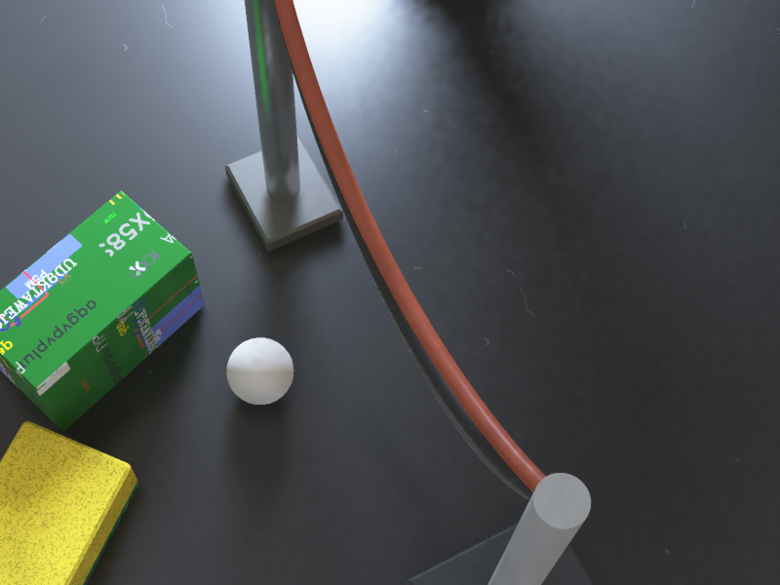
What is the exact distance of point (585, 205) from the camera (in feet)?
2.835

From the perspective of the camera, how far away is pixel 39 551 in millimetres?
710

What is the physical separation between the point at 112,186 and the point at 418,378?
258mm

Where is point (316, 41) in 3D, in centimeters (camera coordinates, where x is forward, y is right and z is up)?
(91.8, -5.6, 19.0)

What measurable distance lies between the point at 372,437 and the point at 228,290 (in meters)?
0.143

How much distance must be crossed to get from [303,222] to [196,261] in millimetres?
78

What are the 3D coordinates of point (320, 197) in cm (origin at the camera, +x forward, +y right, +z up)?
(84.3, -4.8, 6.6)

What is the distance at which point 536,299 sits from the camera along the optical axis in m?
0.831

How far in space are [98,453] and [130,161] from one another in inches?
9.13

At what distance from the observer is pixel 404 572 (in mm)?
748

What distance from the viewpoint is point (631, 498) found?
77.3 cm

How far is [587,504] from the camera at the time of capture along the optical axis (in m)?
0.546

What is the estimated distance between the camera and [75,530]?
716 millimetres

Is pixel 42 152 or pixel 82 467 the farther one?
pixel 42 152

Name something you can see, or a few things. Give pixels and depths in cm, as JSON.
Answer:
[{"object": "box", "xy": [95, 309], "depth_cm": 73.3}]

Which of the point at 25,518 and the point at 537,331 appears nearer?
the point at 25,518

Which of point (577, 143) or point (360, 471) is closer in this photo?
point (360, 471)

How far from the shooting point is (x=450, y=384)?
24.64 inches
